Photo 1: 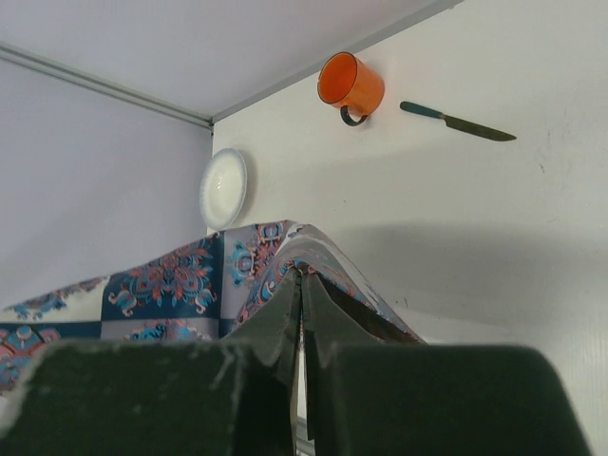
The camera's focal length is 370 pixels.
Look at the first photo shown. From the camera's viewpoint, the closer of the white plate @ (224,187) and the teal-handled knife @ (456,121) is the teal-handled knife.
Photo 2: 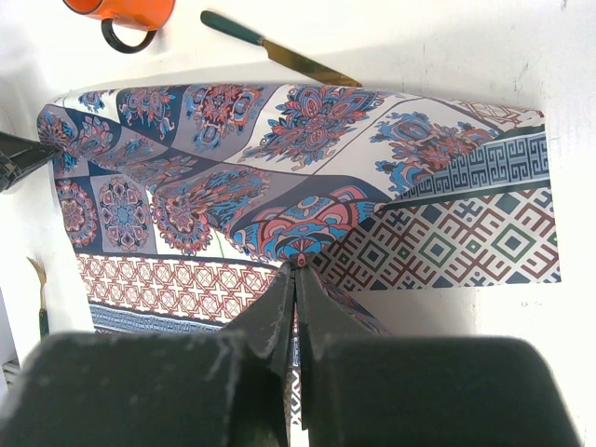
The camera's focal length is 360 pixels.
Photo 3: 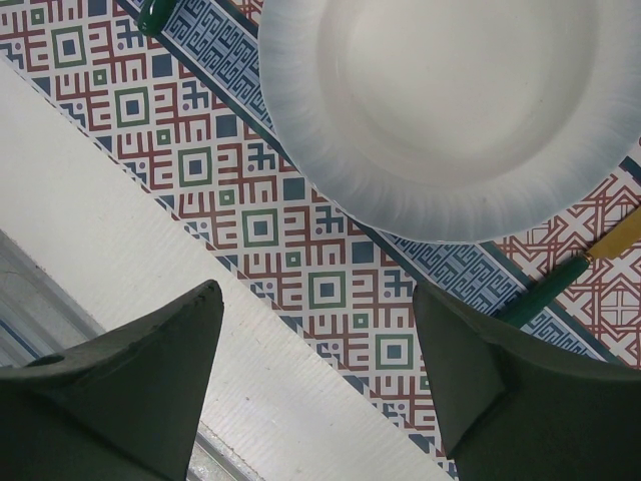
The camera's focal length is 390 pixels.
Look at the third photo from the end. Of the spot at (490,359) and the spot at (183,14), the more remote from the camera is the spot at (183,14).
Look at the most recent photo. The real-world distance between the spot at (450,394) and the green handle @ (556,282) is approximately 0.17 m.
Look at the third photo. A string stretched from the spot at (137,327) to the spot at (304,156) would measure 0.14 m.
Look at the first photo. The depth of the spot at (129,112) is 0.97 m.
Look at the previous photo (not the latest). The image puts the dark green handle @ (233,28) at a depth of 0.38 m.
